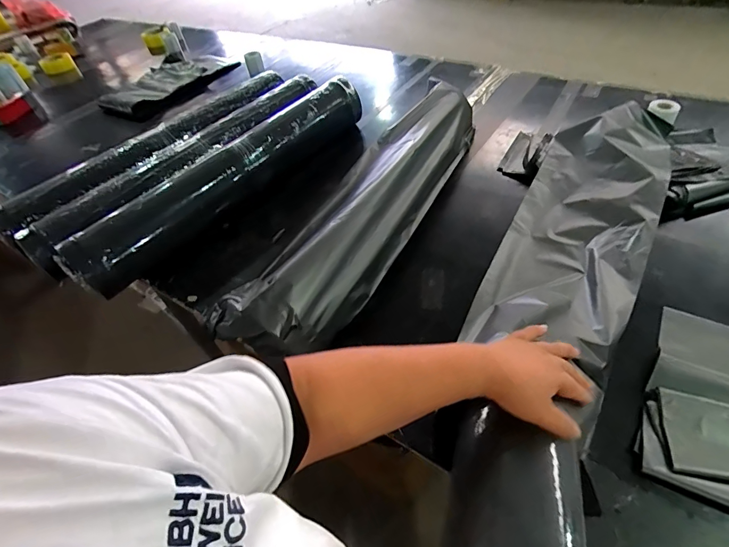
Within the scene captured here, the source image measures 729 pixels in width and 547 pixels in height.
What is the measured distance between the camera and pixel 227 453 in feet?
0.83

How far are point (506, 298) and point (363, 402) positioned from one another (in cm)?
43.1

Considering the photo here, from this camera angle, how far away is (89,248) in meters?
0.70

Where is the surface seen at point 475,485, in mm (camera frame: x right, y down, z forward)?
(116, 220, 410)

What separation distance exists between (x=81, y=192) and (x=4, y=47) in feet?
3.02

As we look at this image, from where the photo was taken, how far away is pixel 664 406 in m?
0.55

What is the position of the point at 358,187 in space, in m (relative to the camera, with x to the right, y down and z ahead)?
(-0.011, -0.171, 0.778)

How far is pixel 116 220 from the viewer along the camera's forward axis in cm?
74.1

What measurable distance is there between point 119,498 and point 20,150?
4.566 feet

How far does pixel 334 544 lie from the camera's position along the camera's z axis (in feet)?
0.91

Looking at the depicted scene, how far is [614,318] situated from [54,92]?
1606 millimetres

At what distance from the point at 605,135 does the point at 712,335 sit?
0.53 m

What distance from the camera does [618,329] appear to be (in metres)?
0.63

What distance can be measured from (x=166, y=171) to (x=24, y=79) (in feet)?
3.44

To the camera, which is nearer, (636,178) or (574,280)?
(574,280)

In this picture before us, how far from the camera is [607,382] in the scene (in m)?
0.60

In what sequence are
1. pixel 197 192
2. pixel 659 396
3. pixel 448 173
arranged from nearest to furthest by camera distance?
pixel 659 396, pixel 197 192, pixel 448 173

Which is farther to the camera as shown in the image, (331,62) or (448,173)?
(331,62)

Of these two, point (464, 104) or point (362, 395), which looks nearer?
point (362, 395)

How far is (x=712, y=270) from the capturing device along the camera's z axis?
2.320 feet

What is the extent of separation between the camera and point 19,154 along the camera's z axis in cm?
115.9

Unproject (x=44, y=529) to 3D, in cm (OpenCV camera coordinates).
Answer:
(-12.3, 9.9, 15.2)

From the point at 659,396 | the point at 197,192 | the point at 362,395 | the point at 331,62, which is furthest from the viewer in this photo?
the point at 331,62
